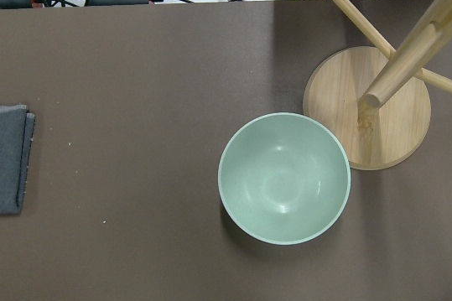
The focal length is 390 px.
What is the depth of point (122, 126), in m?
0.46
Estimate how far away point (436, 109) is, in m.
0.47
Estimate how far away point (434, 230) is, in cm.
44.0
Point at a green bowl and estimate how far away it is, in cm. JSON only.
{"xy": [284, 178], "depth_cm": 44.0}
